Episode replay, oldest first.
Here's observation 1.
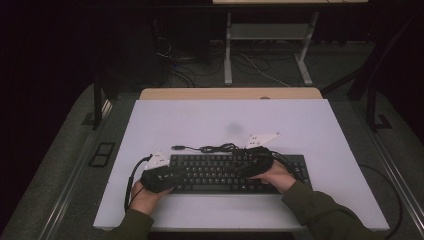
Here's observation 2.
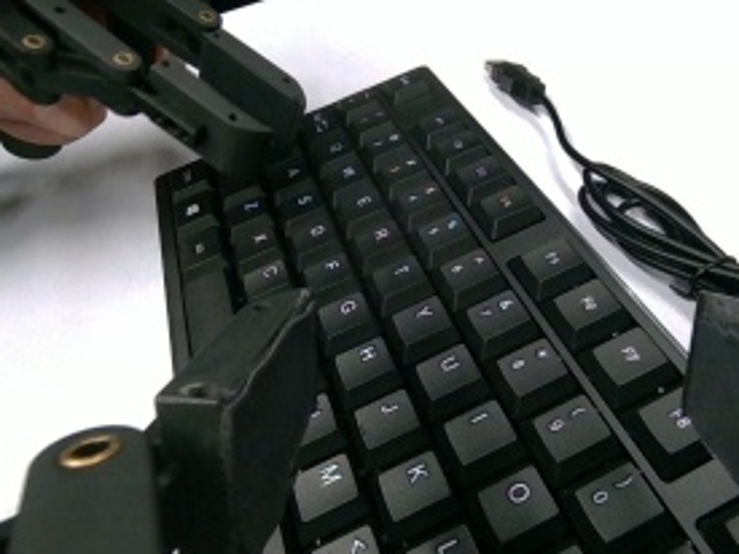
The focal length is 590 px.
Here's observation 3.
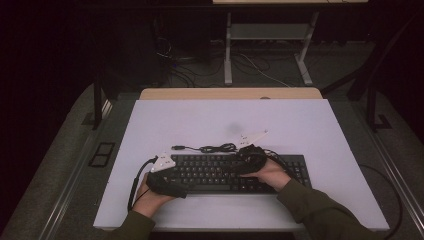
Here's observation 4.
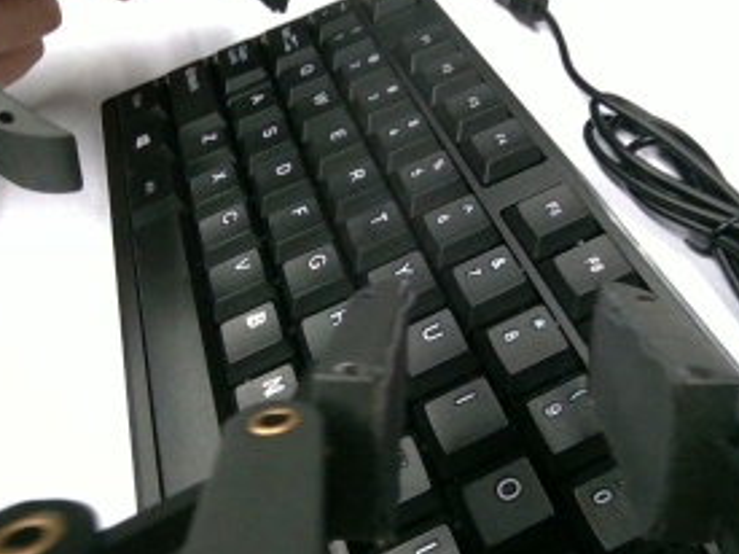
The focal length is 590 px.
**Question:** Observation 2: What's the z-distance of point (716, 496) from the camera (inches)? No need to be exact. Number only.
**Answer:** 4

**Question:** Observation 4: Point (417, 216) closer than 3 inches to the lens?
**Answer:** No.

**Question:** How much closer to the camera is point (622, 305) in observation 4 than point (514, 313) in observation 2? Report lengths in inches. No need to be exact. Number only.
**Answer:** 3

